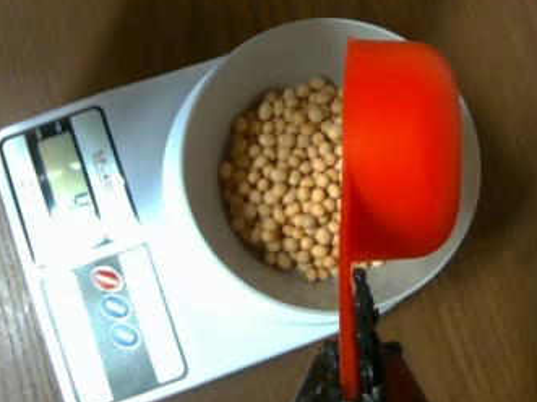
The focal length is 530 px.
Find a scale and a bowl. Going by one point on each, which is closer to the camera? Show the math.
Scale: at (154, 326), depth ≈ 25.4 cm
Bowl: at (299, 51), depth ≈ 22.8 cm
Comparison: 22.8 < 25.4
Closer to the camera: bowl
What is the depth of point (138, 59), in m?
0.288
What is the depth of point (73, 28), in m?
0.286
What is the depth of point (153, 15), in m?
0.292
